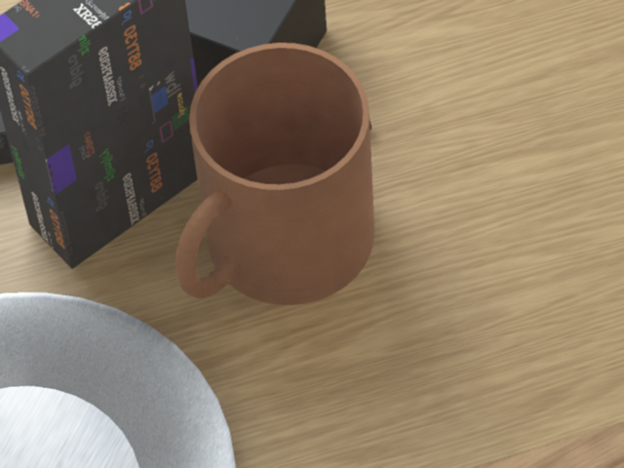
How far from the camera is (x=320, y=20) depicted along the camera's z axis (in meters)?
1.36

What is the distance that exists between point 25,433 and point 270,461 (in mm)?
122

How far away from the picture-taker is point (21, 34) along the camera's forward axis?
1.17 m

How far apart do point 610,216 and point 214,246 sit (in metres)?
0.21

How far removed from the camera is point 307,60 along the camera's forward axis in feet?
4.10

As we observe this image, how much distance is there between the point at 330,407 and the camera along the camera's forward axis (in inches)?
49.34

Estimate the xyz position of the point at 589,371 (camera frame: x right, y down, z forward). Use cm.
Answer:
(13.8, 6.9, 125.7)

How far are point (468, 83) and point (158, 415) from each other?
0.26m

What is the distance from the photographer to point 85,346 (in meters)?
1.26

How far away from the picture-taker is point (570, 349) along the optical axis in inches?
49.79

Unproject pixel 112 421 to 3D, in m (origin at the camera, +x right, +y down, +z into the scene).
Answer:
(-0.098, 0.093, 1.250)

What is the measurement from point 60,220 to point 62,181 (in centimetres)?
3.0

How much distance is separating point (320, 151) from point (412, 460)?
0.582 feet

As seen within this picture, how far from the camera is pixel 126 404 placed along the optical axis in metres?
1.25

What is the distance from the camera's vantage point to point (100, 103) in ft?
4.00

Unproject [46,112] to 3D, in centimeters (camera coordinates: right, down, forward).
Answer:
(-12.5, -5.7, 119.2)

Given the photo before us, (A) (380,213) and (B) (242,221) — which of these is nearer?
(B) (242,221)

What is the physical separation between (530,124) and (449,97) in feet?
0.15

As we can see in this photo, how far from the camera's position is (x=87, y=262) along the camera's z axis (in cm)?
130.6
